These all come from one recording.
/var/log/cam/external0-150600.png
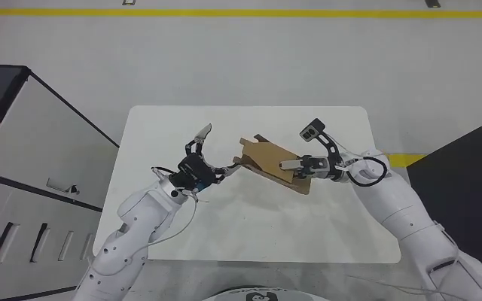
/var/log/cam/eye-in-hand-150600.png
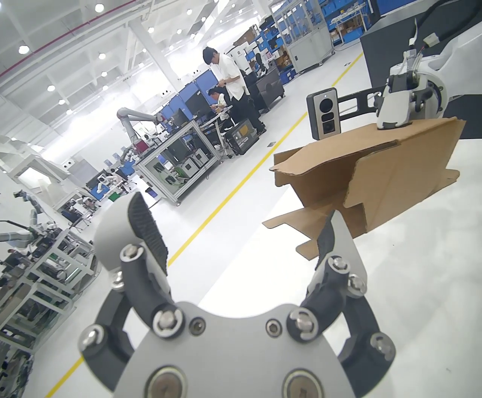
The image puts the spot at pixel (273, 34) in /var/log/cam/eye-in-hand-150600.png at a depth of 5.72 meters.
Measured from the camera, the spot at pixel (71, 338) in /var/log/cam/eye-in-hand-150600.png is 2.01 meters away.
